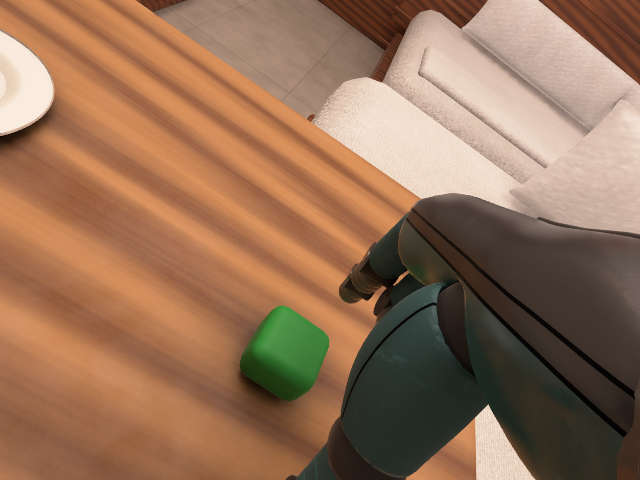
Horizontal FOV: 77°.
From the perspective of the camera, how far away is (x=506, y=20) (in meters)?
2.303

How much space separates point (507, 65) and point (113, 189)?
279.8 centimetres

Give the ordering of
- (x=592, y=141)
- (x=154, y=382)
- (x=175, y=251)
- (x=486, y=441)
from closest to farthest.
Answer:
(x=154, y=382), (x=175, y=251), (x=486, y=441), (x=592, y=141)

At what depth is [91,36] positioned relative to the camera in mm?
325

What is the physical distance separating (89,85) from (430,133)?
1.079 m

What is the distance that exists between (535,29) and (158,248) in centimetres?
273.9

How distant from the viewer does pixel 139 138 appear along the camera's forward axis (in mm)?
286

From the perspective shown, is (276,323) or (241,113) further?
(241,113)

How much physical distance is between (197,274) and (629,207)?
122.5 centimetres

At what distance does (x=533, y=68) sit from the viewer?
2429 millimetres

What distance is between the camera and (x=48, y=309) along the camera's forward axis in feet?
0.630

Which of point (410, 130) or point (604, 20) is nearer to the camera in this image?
point (410, 130)

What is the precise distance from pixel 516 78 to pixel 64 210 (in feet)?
9.530

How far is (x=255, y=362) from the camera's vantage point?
20.5 cm

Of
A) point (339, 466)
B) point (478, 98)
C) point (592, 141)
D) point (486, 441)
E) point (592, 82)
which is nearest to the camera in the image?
point (339, 466)

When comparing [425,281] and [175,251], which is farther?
[175,251]

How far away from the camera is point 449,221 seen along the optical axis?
106 millimetres

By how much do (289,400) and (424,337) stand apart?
153mm

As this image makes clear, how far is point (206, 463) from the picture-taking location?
18.7 cm

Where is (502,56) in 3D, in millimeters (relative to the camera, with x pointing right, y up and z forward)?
(1120, 1127, 2451)

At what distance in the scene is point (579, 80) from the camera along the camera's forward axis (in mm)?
2388

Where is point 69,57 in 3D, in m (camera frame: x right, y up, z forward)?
(-0.187, 0.137, 0.299)

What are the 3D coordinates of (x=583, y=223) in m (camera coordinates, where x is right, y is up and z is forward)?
(0.759, 0.047, 1.149)
